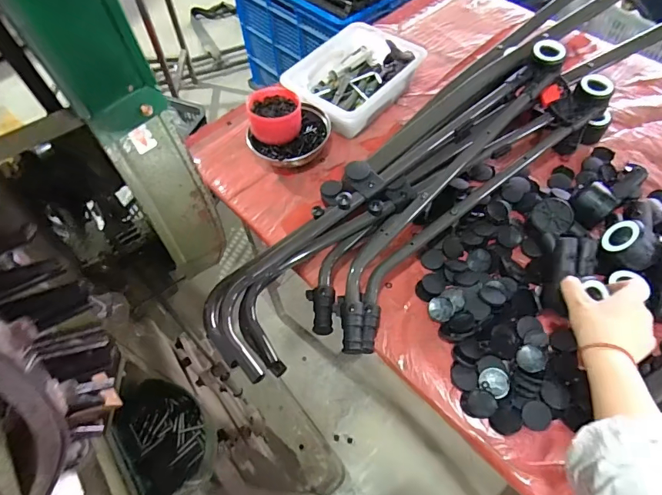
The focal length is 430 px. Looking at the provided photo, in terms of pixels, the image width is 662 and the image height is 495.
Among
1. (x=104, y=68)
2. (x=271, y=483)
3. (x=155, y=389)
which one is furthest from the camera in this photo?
(x=271, y=483)

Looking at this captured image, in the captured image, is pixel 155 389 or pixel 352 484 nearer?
pixel 155 389

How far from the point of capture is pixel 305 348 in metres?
1.46

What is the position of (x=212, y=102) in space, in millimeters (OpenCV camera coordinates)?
(-651, -800, 2364)

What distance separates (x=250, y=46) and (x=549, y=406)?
72.71 inches

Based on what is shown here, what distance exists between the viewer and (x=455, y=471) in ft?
4.07

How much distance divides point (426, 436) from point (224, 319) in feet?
3.22

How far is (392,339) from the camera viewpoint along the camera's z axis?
1.952 feet

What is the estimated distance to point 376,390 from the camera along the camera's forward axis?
136.2 cm

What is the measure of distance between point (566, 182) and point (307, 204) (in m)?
0.43

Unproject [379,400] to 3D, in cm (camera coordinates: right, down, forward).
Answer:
(15.1, 48.1, 135.0)

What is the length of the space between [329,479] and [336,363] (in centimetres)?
35.0

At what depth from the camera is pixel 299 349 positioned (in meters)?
1.45

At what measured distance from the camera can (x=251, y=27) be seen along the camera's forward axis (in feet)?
5.89

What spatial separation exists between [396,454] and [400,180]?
94.9 centimetres

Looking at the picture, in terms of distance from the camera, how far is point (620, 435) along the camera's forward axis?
0.35 m

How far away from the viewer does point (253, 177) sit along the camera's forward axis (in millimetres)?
783

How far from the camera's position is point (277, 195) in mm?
751

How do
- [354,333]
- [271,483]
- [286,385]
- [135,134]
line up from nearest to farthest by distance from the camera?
[135,134] → [354,333] → [271,483] → [286,385]

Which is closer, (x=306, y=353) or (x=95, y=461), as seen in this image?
(x=95, y=461)

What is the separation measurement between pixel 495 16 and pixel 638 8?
1.79 metres

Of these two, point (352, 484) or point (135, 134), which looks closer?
point (135, 134)

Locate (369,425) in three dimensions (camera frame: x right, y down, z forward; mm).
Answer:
(119, 545, 1311)
